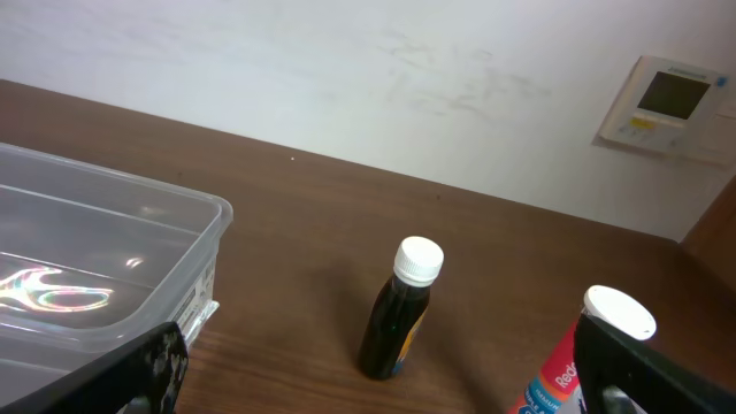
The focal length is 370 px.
1. How far must I translate sideways so my jaws align with the container at (110,234)?
A. 0.201m right
B. 0.201m left
B
2. How far ahead of your fingertips is the container at (110,234), counting only the way the gripper faces?
A. 0.183m
B. 0.053m
C. 0.029m
D. 0.099m
A
